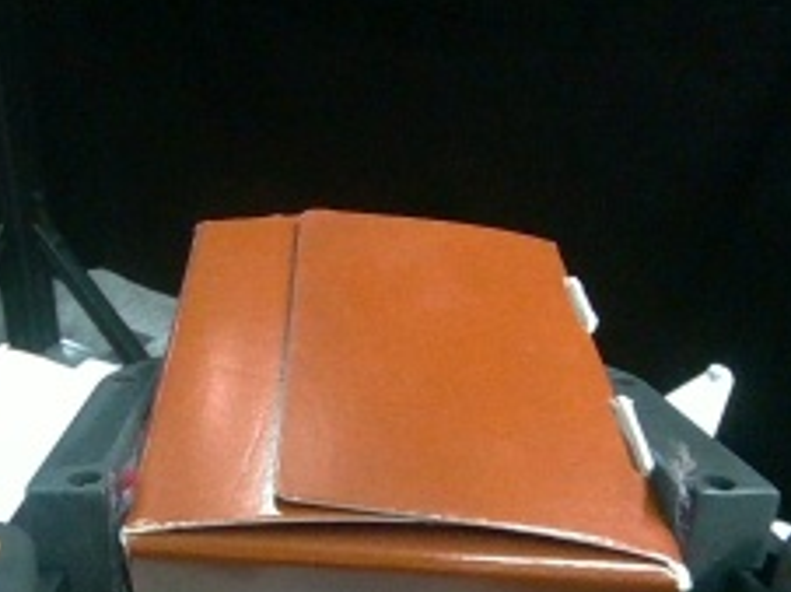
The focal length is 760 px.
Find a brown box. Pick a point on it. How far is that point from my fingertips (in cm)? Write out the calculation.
Where the fingertips would meet: pixel (362, 407), depth ≈ 11.2 cm
Brown box: pixel (404, 558), depth ≈ 7.2 cm
Ahead = object depth - fingertip depth = 7.2 - 11.2 = -4.0 cm
Right of the fingertips ≈ 0.1 cm
Down from the fingertips ≈ 1.4 cm
Total distance = √(ahead² + right² + down²) = √((-4.0)² + 0.1² + 1.4²) = 4.2 cm
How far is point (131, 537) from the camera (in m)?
0.07
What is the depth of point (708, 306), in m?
1.10
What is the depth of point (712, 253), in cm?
107.3
